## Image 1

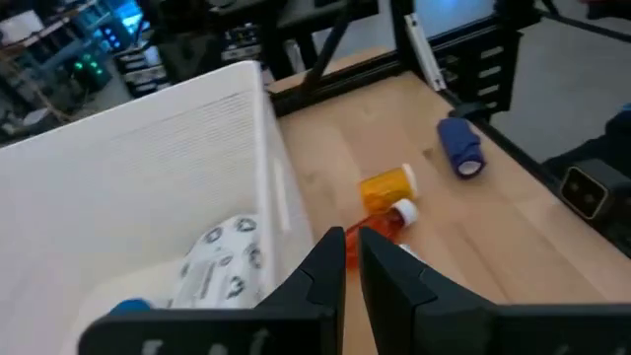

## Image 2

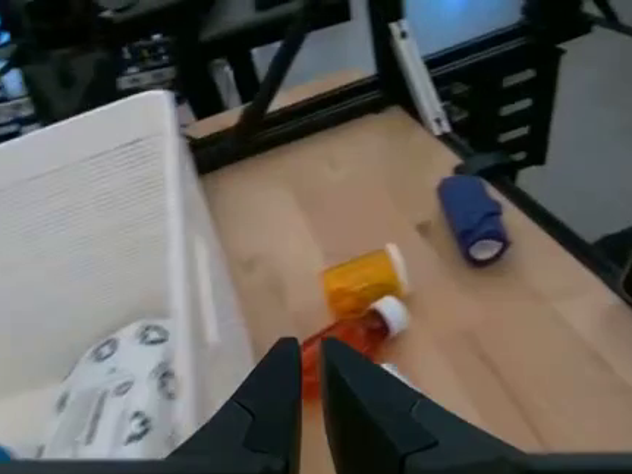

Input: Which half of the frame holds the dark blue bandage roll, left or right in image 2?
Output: right
